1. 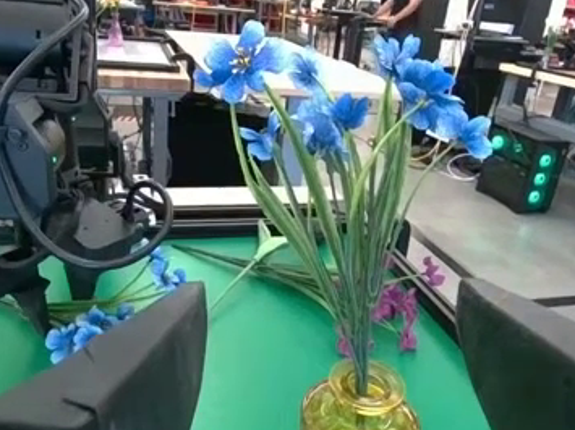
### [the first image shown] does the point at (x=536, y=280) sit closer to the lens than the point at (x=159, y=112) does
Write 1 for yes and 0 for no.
0

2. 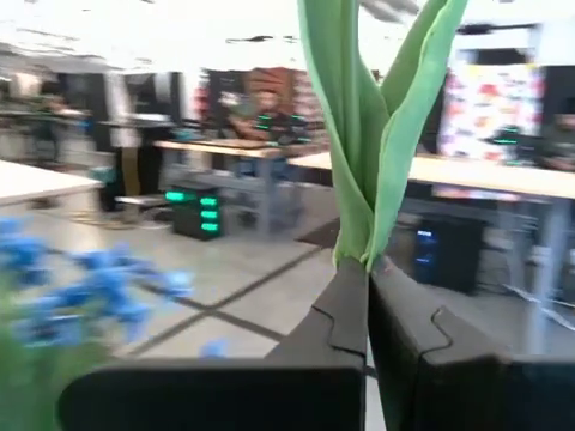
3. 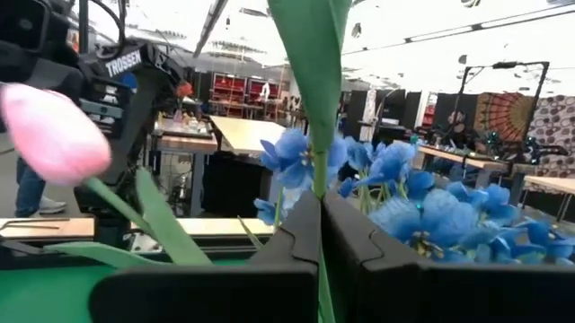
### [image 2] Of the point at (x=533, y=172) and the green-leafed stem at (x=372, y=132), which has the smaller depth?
The green-leafed stem at (x=372, y=132)

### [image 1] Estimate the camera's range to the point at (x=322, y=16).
Approx. 4.91 m

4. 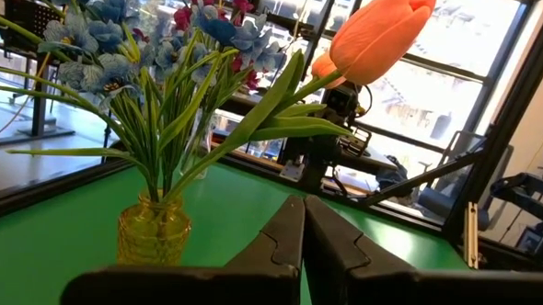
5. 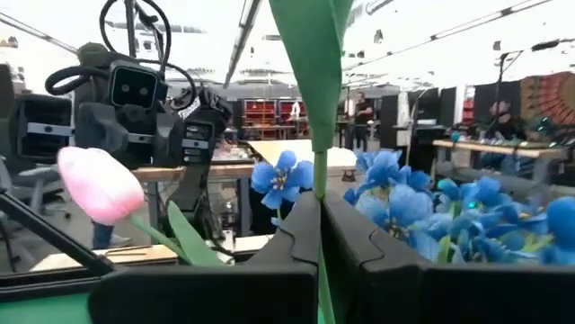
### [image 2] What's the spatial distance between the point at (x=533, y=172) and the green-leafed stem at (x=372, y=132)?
Approx. 2.63 m

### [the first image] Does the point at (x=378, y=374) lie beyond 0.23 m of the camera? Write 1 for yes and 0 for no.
1

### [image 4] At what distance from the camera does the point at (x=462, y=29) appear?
Approx. 3.25 m

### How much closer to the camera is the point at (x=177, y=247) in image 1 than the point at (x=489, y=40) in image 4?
2.58 m

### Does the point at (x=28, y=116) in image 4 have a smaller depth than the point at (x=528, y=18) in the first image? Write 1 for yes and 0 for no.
1

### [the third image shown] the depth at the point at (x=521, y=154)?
Approx. 2.78 m

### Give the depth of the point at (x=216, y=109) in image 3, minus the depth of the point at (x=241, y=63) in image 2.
0.70 m

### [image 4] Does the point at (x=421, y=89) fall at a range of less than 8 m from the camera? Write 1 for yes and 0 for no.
1

